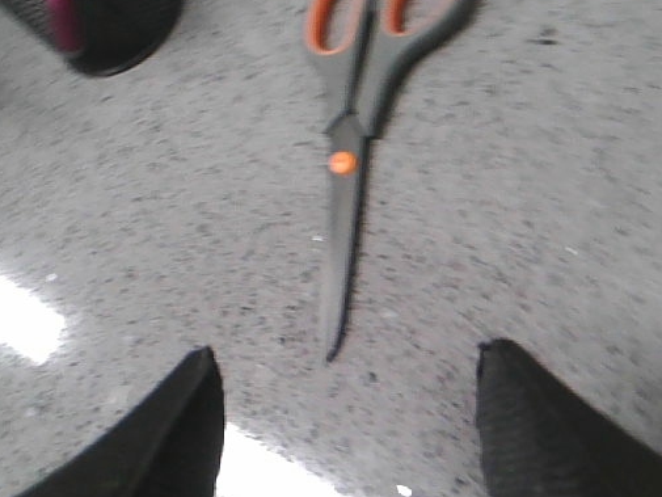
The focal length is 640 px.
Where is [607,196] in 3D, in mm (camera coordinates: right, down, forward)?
(101, -19, 230)

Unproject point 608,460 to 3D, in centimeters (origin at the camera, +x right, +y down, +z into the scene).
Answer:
(3.2, 2.5, 7.5)

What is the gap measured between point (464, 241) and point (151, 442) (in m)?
0.178

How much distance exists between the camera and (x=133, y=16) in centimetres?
33.3

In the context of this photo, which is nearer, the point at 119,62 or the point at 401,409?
the point at 401,409

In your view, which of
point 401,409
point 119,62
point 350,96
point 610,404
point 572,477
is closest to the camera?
point 572,477

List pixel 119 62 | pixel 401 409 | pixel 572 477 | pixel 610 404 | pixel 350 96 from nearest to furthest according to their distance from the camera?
pixel 572 477, pixel 610 404, pixel 401 409, pixel 350 96, pixel 119 62

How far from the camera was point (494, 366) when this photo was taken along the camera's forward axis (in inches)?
4.05

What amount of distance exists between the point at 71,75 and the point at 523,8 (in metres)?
0.244

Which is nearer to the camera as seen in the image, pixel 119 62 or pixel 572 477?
pixel 572 477

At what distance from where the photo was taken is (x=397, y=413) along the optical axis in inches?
9.04

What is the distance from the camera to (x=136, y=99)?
0.336 m

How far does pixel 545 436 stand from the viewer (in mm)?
83

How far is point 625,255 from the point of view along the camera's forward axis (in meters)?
0.221

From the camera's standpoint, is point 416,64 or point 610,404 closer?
point 610,404

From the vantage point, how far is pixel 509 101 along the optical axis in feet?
0.850

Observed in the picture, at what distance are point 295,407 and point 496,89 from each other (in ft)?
0.496

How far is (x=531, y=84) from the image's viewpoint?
0.258 metres

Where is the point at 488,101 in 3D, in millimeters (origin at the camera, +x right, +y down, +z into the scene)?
(65, -61, 263)

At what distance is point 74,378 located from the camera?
0.286 meters

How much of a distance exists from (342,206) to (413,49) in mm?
77

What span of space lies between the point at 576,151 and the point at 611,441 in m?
0.182
